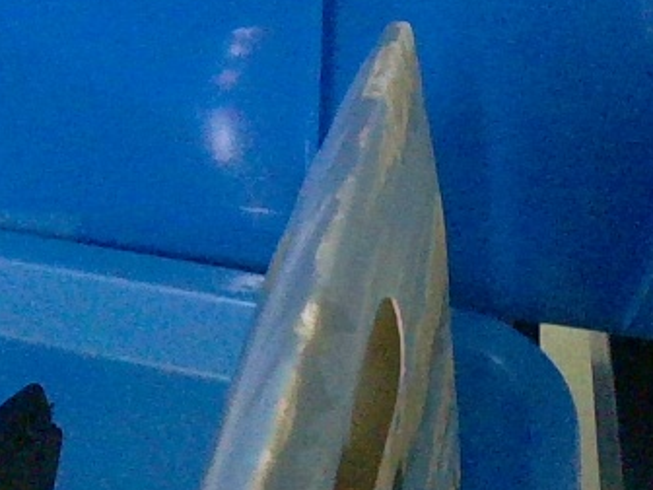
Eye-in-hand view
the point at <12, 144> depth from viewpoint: 24 cm
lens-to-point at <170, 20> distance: 20 cm
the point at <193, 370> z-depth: 26 cm
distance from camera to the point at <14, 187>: 26 cm
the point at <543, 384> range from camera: 23 cm
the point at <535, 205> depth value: 22 cm
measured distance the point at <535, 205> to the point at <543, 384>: 5 cm
